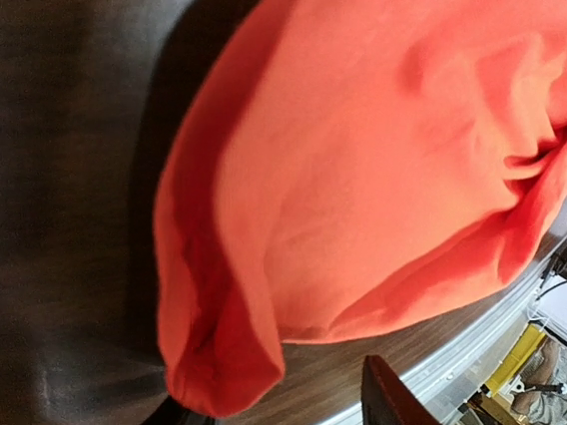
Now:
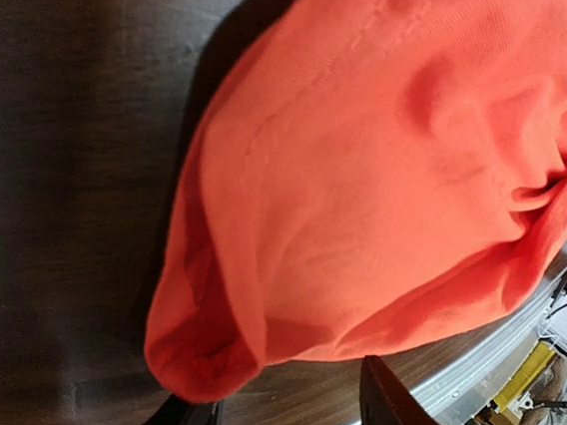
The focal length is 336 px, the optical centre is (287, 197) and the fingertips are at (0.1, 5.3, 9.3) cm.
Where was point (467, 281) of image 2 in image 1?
[462, 254]
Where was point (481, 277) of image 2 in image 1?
[476, 250]
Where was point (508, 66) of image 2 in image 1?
[494, 22]
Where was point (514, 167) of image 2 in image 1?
[505, 130]
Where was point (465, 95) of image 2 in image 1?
[453, 51]
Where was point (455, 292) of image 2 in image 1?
[450, 266]
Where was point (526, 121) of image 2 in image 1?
[515, 77]
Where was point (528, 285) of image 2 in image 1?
[524, 257]
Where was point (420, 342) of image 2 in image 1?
[416, 320]
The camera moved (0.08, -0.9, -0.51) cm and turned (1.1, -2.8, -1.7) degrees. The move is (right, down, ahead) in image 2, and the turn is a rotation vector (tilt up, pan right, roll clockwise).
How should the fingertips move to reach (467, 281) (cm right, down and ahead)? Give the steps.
In image 1: (462, 254)
Lens distortion: too large to triangulate
Depth: about 14.0 cm
Right of the camera: about 8.5 cm
Down from the camera: about 4.0 cm
Offset = (right, down, depth) - fingertips = (8.5, 4.0, 14.0) - (0.1, 5.3, 9.3) = (8.4, -1.3, 4.7) cm
Between the fingers? no
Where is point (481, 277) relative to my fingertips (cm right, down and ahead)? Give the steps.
In image 1: (476, 250)
Lens distortion: too large to triangulate
Depth: about 14.2 cm
Right of the camera: about 9.4 cm
Down from the camera: about 3.9 cm
Offset = (right, down, depth) - fingertips = (9.4, 3.9, 14.2) - (0.1, 5.3, 9.3) = (9.3, -1.4, 4.9) cm
Between the fingers? no
